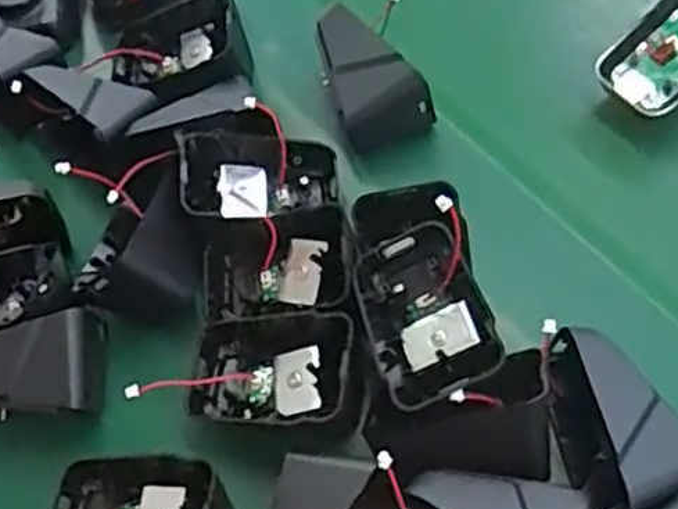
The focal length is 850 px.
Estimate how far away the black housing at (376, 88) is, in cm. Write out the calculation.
Edges: (338, 3), (392, 145)
Physical span ≈ 7.2 cm
Apparent span = √((392 - 338)² + (145 - 3)²) = 152 px
Depth = focal length × physical span / apparent span = 850 × 7.2 / 152 = 40.3 cm
